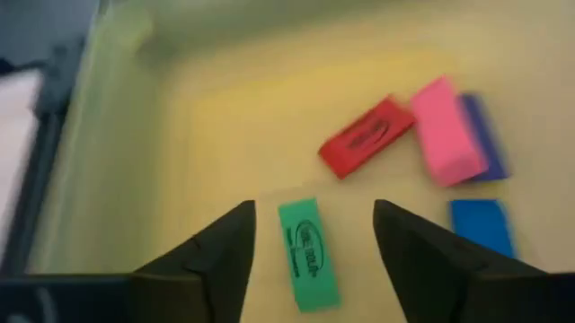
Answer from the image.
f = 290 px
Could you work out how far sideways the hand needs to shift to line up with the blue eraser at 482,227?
7.2 centimeters to the right.
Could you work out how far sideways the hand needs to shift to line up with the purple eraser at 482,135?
8.2 centimeters to the right.
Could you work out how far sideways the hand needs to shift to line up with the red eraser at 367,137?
3.0 centimeters to the right.
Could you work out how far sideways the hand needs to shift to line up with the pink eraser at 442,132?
6.2 centimeters to the right.
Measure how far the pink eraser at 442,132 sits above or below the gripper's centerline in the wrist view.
2.3 centimeters up.
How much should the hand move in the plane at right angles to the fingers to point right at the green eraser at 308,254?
0.2 centimeters to the left and 2.9 centimeters down.
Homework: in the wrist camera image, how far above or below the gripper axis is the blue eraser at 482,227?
1.2 centimeters down.
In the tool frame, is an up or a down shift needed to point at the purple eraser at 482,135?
Up.
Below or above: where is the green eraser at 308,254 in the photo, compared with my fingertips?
Below.
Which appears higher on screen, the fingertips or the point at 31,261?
The fingertips.
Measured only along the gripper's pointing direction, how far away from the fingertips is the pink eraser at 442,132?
3.8 centimeters.
